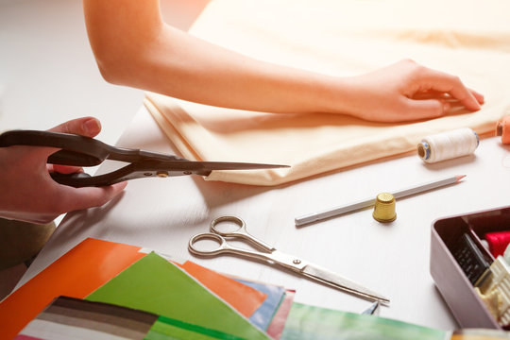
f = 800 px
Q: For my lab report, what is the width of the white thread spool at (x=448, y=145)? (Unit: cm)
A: Best guess: 2.5 centimetres.
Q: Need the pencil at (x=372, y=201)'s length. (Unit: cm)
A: I'd guess 15.8 centimetres.
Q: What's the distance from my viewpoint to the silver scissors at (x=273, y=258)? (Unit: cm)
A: About 66.9 centimetres.
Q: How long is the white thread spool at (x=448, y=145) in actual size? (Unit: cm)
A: around 5.9 centimetres
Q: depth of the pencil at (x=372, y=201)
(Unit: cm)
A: Maybe 71.6 centimetres.
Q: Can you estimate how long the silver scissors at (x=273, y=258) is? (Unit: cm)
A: It comes to about 16.6 centimetres.
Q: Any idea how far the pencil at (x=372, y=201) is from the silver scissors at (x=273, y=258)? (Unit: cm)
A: Around 11.2 centimetres, point to point.
